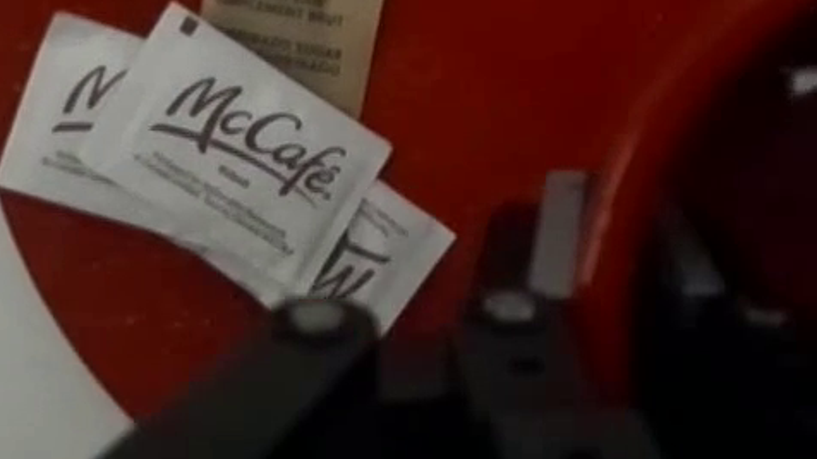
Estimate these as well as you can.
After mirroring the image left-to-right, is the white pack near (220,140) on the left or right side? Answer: right
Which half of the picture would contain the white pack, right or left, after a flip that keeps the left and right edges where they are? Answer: left
